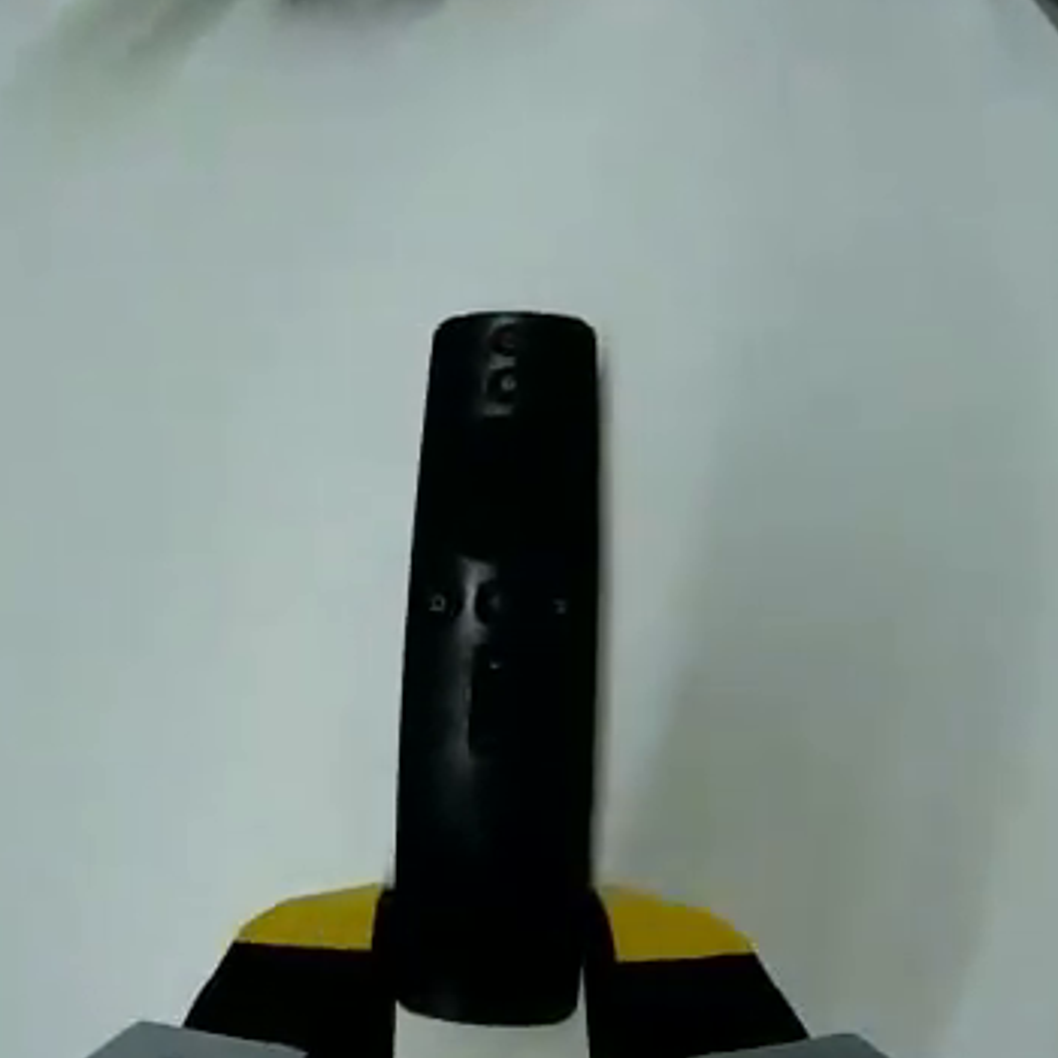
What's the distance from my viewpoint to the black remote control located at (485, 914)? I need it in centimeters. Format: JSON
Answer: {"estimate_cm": 10.2}
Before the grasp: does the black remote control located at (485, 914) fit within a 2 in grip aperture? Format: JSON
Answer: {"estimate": true}
